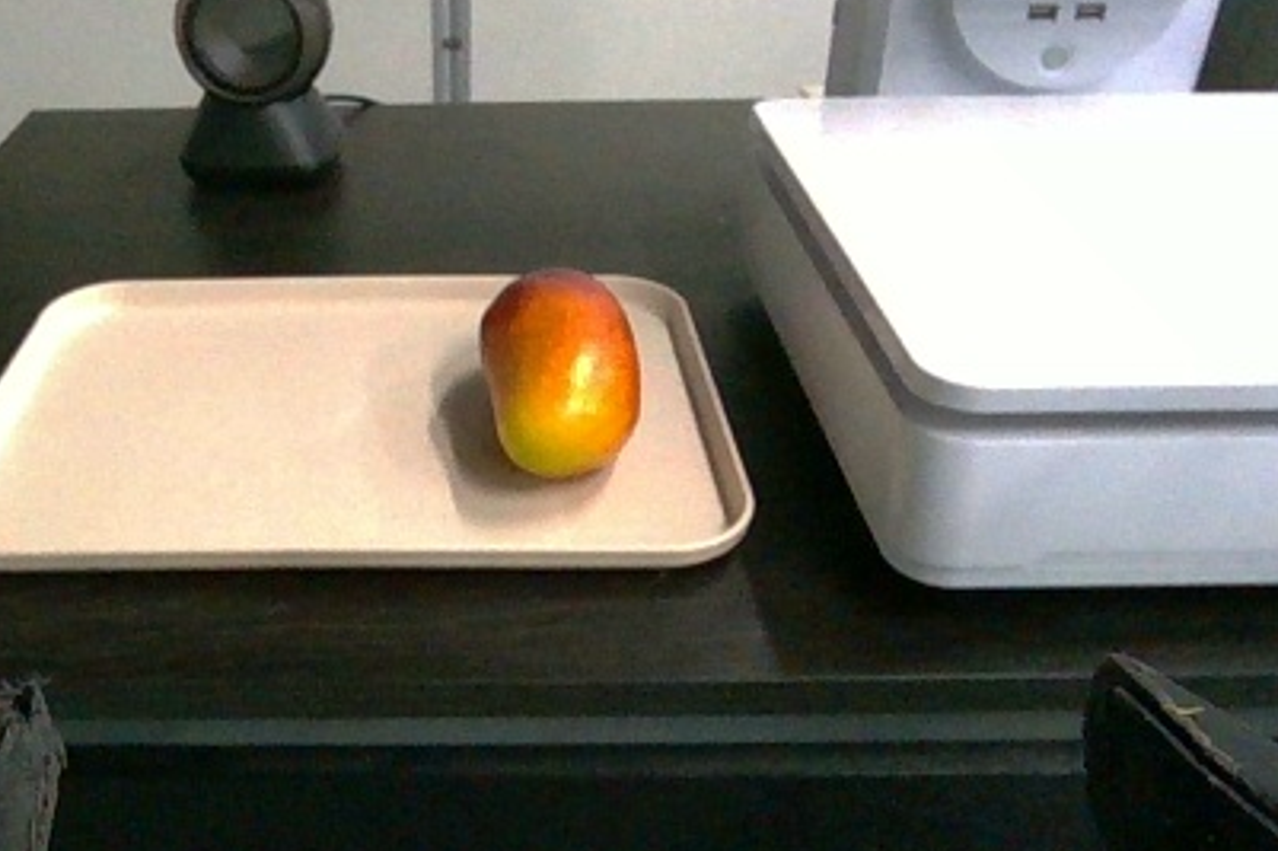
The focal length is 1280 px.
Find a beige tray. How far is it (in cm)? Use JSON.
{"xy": [173, 419], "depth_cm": 54.1}
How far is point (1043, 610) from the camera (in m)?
0.421
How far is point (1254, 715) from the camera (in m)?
0.402
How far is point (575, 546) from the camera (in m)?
0.442
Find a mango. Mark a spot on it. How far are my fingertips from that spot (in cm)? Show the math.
Where the fingertips would meet: pixel (563, 704), depth ≈ 10.0 cm
Mango: pixel (562, 371), depth ≈ 47.1 cm
Forward = object depth - fingertip depth = 47.1 - 10.0 = 37.1 cm
Right of the fingertips ≈ 3.2 cm
Down from the fingertips ≈ -3.9 cm
Distance = sqrt(forward^2 + right^2 + down^2) = sqrt(37.1^2 + 3.2^2 + (-3.9)^2) = 37.4 cm
